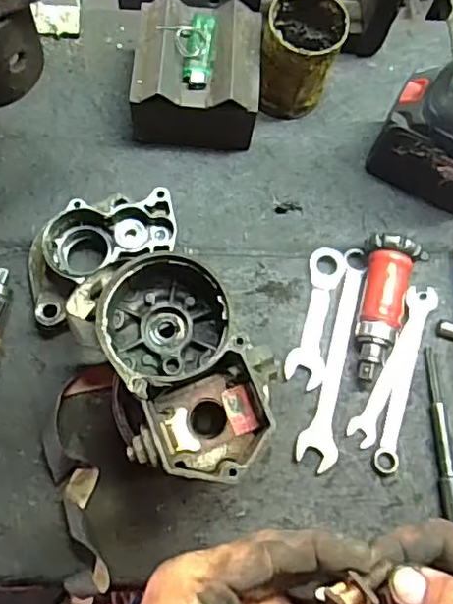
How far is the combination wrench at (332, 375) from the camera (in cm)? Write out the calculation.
Opposite edges: (354, 249), (301, 458)
Physical size across the line of sight ≈ 19.5 cm
Apparent size = √((354 - 301)² + (458 - 249)²) = 216 px
Focal length ≈ 600 px
Distance from the camera = focal length · physical size / apparent size = 600 · 19.5 / 216 = 54.2 cm
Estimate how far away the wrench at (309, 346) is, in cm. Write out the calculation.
Opposite edges: (340, 251), (306, 391)
Physical size across the line of sight ≈ 13.3 cm
Apparent size = √((340 - 306)² + (391 - 251)²) = 144 px
Distance from the camera = focal length · physical size / apparent size = 600 · 13.3 / 144 = 55.4 cm
